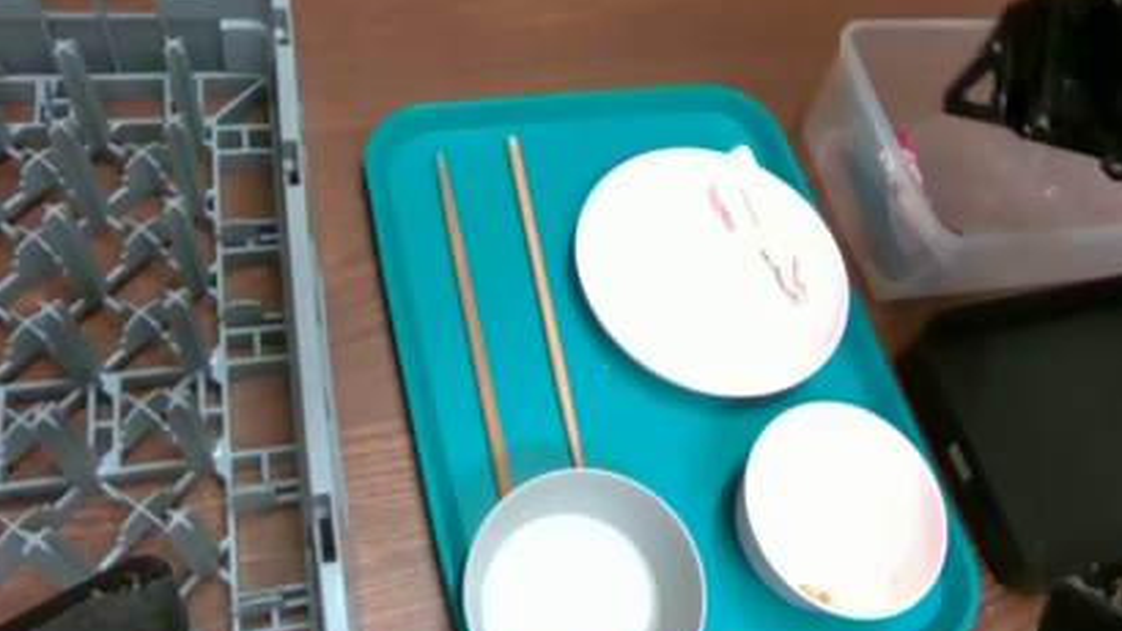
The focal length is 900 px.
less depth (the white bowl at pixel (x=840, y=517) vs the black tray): white bowl
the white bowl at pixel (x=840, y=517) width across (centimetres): 12.3
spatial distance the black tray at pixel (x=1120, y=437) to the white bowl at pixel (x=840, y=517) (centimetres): 24.3
